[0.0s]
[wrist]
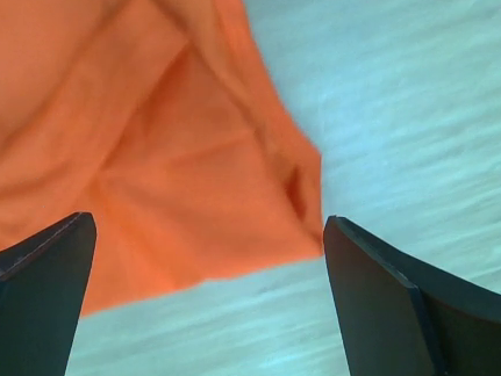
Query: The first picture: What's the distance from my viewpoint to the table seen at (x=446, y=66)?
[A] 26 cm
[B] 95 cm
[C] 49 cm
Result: A
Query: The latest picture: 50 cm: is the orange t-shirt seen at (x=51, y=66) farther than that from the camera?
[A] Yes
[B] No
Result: B
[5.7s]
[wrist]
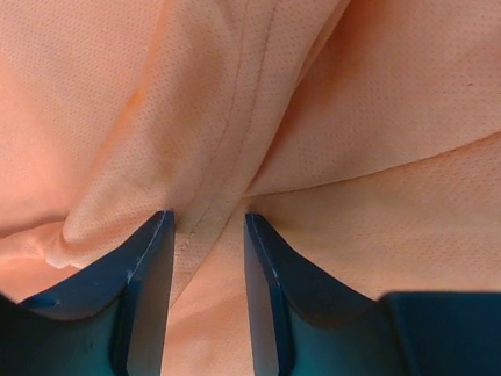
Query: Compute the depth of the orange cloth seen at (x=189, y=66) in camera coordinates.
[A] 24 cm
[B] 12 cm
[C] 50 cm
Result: B
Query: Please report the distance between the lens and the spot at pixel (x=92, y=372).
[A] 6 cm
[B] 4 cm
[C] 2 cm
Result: A
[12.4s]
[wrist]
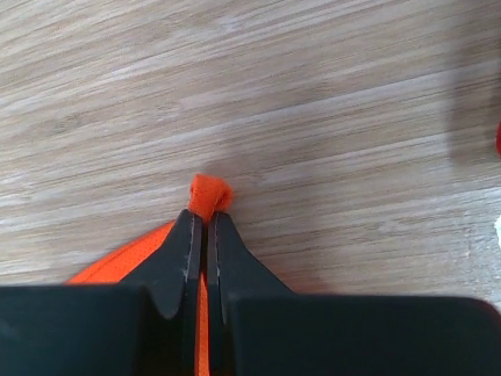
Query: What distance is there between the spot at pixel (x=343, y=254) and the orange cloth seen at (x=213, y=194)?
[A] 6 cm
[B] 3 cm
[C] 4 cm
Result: C
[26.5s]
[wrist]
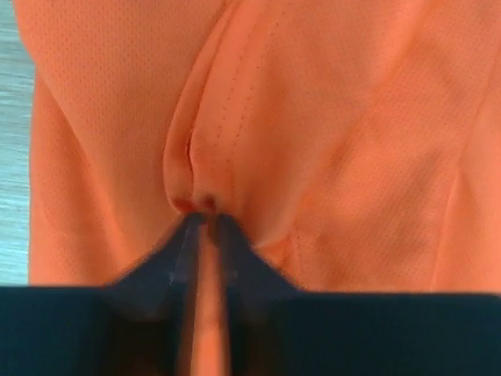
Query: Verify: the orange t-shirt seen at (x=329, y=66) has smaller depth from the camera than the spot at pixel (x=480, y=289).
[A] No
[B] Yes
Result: B
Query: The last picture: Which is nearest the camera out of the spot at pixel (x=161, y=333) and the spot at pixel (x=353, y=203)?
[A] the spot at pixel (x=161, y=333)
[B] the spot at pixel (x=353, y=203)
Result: A
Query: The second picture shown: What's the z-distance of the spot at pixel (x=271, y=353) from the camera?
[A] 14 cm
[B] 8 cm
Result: B
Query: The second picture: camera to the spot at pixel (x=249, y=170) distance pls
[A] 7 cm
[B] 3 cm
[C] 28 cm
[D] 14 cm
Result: D
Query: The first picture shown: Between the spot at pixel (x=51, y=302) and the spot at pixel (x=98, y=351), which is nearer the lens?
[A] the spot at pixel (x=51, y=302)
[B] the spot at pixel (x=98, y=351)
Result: A
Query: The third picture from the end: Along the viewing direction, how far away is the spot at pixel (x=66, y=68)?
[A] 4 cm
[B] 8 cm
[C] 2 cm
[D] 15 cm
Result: D
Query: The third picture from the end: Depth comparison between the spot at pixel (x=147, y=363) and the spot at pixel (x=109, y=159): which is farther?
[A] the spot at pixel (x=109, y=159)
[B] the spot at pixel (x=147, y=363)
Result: A
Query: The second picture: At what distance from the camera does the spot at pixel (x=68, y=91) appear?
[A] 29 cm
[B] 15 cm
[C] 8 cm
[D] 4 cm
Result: B
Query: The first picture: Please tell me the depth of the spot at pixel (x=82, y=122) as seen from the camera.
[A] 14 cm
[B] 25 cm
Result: B
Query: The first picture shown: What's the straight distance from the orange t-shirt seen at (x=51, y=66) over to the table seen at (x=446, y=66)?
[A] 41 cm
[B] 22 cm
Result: B
